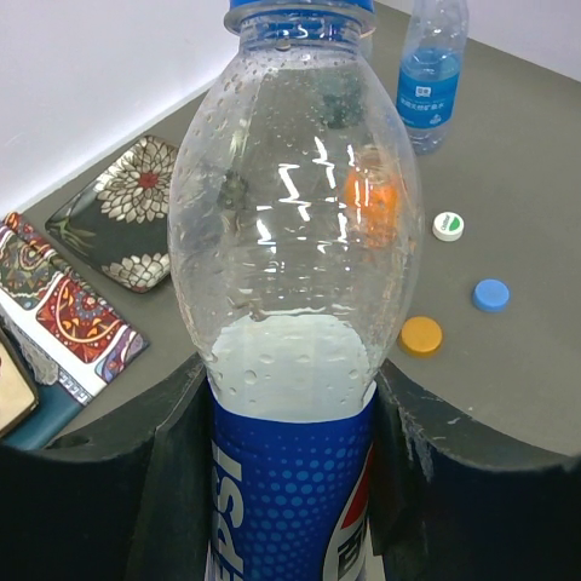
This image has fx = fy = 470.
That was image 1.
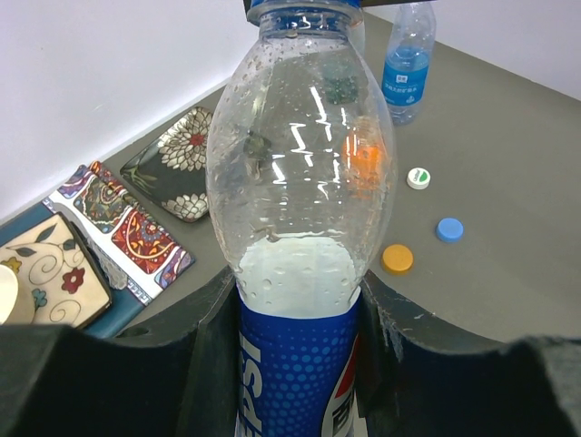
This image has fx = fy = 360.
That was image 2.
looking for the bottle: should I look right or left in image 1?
right
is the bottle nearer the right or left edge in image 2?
right
